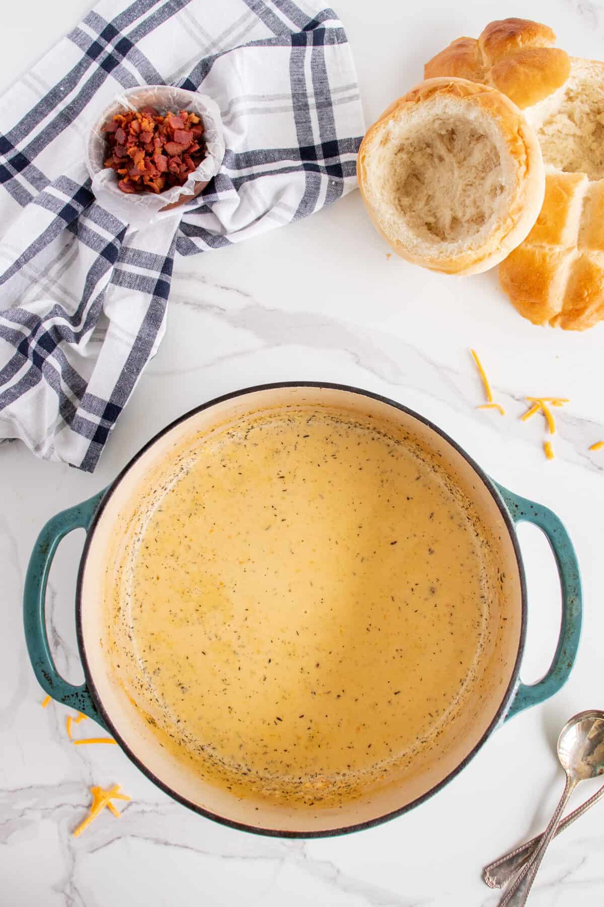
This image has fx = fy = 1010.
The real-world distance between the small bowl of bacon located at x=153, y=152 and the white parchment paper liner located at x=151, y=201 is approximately 1.2 inches.
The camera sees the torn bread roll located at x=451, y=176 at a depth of 26.3 inches.
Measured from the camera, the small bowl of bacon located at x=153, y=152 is 26.0 inches away.
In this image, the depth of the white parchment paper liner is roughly 26.3 inches.
